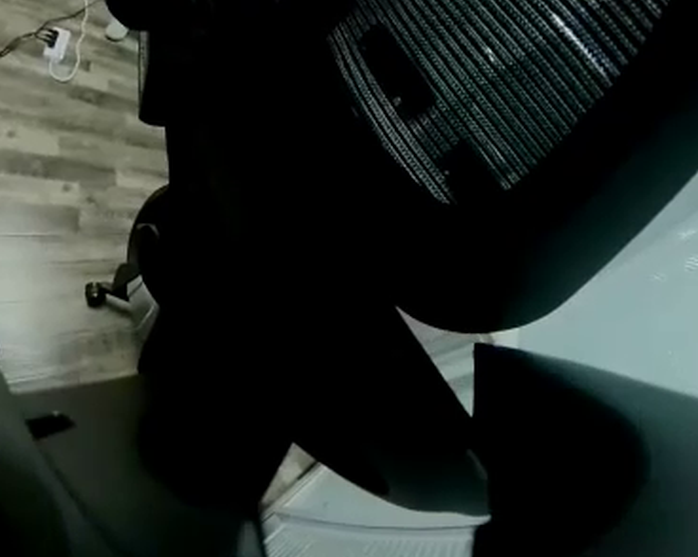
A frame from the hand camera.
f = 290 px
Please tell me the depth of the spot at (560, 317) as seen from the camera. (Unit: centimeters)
128.0
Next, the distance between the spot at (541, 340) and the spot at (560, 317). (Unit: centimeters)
17.3
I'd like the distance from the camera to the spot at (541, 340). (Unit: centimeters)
125.9
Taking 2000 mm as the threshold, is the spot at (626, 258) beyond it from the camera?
nope
